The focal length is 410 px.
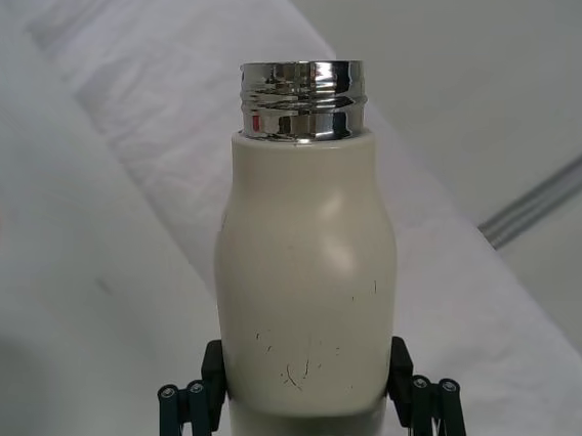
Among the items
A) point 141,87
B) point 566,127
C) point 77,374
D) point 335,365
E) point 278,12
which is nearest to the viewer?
point 335,365

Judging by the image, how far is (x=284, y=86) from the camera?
117 millimetres

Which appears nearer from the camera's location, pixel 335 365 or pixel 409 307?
pixel 335 365

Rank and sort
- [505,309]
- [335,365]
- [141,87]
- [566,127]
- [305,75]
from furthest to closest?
[566,127], [141,87], [505,309], [335,365], [305,75]

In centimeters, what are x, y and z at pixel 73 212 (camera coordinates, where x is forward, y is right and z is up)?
(38.2, -20.7, 0.5)

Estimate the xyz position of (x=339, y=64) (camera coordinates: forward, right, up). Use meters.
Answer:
(0.116, 0.014, 0.044)

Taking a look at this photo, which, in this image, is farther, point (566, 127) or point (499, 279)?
point (566, 127)

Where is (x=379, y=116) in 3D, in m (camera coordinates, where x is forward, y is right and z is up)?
(0.520, 0.114, 0.131)

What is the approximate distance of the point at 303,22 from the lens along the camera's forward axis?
1.780 feet

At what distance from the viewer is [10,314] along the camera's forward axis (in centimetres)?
26.1

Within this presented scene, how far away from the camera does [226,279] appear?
0.454 feet

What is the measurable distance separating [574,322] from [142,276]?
0.705m

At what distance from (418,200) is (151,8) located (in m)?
0.463

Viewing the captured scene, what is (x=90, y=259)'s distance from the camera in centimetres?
35.8

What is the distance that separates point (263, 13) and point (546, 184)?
1.769 ft

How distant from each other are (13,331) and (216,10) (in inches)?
18.84

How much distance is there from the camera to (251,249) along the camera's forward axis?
0.129m

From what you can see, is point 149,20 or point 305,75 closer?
point 305,75

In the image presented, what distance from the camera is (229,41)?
0.557 metres

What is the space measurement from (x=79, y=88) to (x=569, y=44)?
0.799 m

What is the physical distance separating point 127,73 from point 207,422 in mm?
572

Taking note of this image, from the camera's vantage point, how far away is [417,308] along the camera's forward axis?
510 millimetres

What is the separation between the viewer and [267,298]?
0.423 ft
